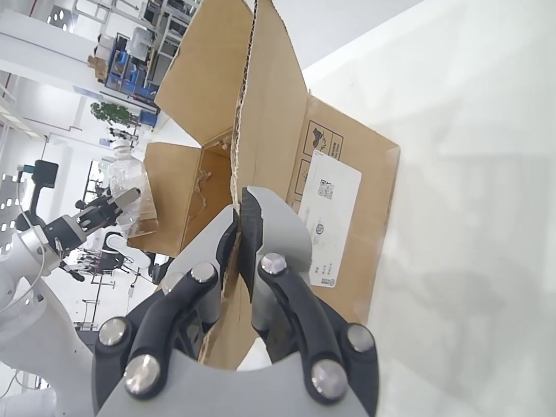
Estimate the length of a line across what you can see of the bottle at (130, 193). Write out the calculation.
Physical span ~ 19.0 cm
Edges: (119, 140), (140, 234)
Apparent span = sqrt((140 - 119)**2 + (234 - 140)**2) = 96 px
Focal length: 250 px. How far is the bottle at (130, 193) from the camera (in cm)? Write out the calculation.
Depth = focal length * physical span / apparent span = 250 * 19.0 / 96 = 49.5 cm
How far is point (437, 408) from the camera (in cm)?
21.2
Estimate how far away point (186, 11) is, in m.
4.233
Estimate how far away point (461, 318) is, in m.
0.214
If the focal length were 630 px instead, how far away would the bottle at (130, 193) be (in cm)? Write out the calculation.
Depth = focal length * physical span / apparent span = 630 * 19.0 / 96 = 124.7 cm
